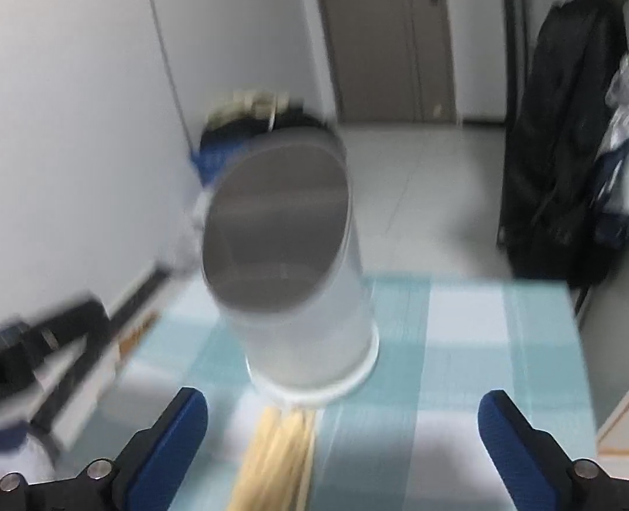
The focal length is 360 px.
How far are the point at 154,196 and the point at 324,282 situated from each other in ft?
3.878

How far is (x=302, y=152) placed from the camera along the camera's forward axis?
0.863 feet

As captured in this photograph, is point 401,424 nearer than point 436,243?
Yes

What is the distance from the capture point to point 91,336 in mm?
133

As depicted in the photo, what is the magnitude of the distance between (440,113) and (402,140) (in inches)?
17.93

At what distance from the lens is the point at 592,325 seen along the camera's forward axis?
46.3 centimetres

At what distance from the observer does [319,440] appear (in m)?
0.244

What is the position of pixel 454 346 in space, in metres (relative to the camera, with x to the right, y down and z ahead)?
(0.121, 0.078, 0.290)

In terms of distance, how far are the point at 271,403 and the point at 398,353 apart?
11.8cm

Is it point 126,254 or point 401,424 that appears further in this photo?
point 126,254

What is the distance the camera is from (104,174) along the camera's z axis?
100.4cm

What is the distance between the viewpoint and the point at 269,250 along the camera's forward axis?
265 millimetres

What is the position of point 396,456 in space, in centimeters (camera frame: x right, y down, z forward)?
(5.6, 14.0, 21.9)

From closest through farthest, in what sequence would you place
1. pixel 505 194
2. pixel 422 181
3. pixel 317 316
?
pixel 317 316 < pixel 505 194 < pixel 422 181

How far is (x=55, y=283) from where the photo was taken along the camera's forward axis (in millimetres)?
866

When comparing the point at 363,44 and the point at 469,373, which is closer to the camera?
the point at 469,373

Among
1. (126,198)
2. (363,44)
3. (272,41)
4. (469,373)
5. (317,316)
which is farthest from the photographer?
(363,44)

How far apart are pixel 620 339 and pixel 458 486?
36.0 cm

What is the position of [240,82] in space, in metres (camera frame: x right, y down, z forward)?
(-0.371, -0.846, 1.600)

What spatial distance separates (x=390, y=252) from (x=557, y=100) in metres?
0.857

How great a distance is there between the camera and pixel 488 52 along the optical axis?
1.849 meters

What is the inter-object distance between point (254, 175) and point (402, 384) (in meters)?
0.203

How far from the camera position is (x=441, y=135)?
82.43 inches
